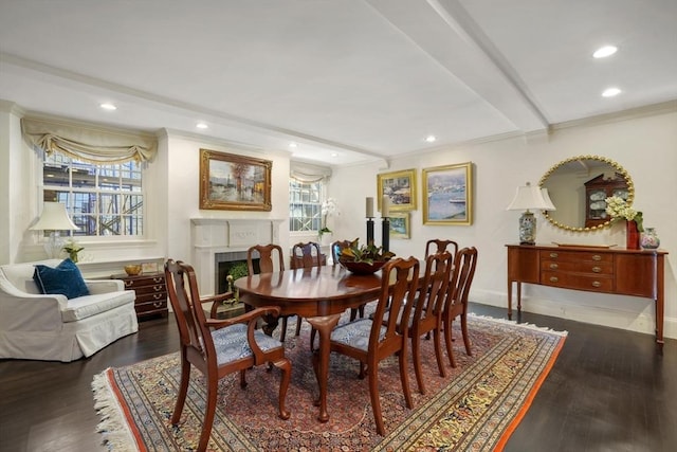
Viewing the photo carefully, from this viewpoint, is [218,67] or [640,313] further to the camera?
[640,313]

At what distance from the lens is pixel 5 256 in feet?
11.0

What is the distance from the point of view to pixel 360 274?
2857 millimetres

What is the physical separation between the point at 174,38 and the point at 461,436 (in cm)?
309

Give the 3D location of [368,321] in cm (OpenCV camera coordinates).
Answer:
(22, 70, 239)

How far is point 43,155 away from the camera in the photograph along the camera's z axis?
3814 millimetres

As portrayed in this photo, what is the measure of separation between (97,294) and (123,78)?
220 centimetres

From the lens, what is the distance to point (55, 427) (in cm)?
189

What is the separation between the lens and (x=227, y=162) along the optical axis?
4938 millimetres

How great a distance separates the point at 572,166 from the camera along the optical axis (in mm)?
4043

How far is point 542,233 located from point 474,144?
5.26 feet

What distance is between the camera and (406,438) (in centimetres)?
178

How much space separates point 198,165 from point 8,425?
3.40 m

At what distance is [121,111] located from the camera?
3.66 metres

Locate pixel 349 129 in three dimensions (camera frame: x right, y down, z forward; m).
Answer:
(0.15, -1.31, 4.41)

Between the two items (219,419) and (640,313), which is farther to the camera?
(640,313)

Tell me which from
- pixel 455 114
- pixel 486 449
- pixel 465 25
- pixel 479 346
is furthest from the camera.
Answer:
pixel 455 114

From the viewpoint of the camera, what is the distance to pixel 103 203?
4281 mm

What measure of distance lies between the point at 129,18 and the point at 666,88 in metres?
4.51

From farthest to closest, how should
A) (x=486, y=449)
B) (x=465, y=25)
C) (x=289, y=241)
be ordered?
1. (x=289, y=241)
2. (x=465, y=25)
3. (x=486, y=449)

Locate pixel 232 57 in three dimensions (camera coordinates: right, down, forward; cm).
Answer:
(-82, -129, 248)

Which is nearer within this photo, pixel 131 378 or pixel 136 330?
pixel 131 378

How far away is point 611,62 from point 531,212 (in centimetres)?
216
